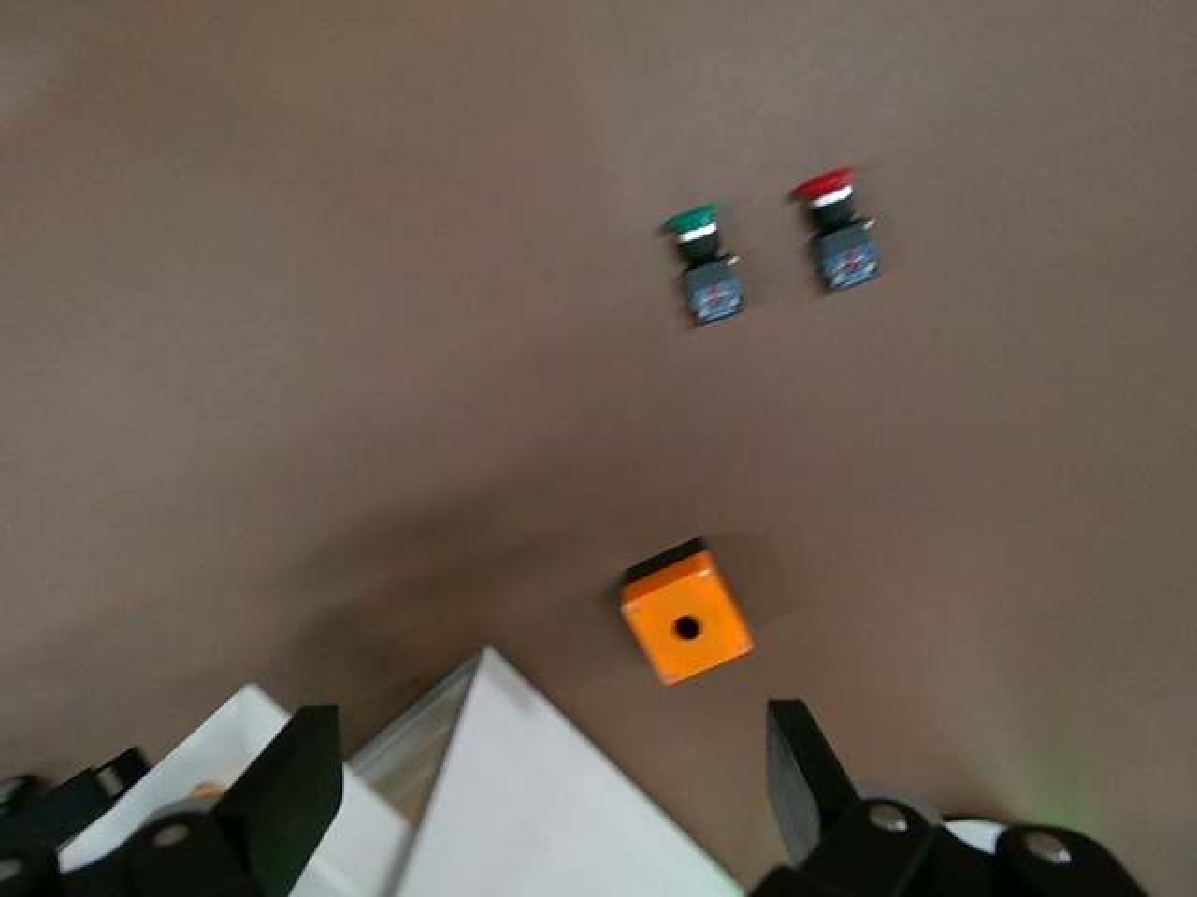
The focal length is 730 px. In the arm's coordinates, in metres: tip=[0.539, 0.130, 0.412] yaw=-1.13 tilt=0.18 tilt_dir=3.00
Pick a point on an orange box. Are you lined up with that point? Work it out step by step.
Orange box: at (687, 625)
Where the gripper would land: (637, 384)
Error right in the picture ≈ 0.042 m
Error up in the picture ≈ -0.181 m
Picture right, in the arm's axes = (cos(yaw), sin(yaw)) = (cos(-1.13), sin(-1.13)) = (0.427, -0.904)
Picture up, in the arm's axes = (-sin(yaw), cos(yaw)) = (0.904, 0.427)
Move = error right × picture right + error up × picture up = 0.042 × (0.427, -0.904) + (-0.181) × (0.904, 0.427) = (-0.146, -0.115) m
Target = tip + move = (0.539, 0.130) + (-0.146, -0.115) = (0.393, 0.015) m
Length of the move = √((-0.146)² + (-0.115)²) = 0.186 m
Lined up (within 0.02 m)? 0.186 ≥ 0.02, so no
